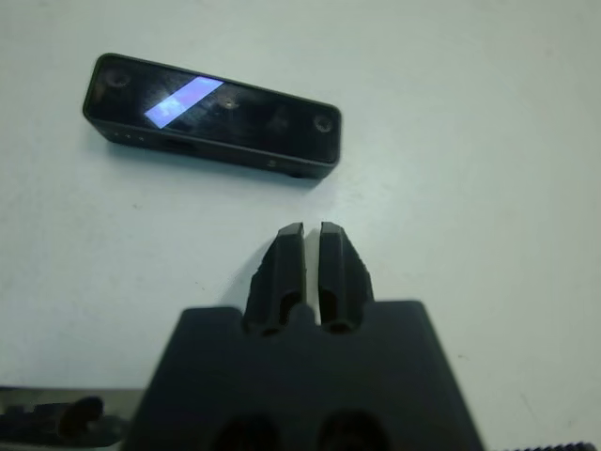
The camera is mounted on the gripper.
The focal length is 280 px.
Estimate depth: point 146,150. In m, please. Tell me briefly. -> Roughly 0.110 m.
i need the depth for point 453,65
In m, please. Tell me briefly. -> I'd estimate 0.157 m.
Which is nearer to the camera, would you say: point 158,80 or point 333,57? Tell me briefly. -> Going with point 158,80.
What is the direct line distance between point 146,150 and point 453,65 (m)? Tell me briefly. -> Somewhere around 0.166 m.
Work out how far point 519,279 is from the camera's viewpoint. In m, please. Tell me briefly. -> Approximately 0.146 m.
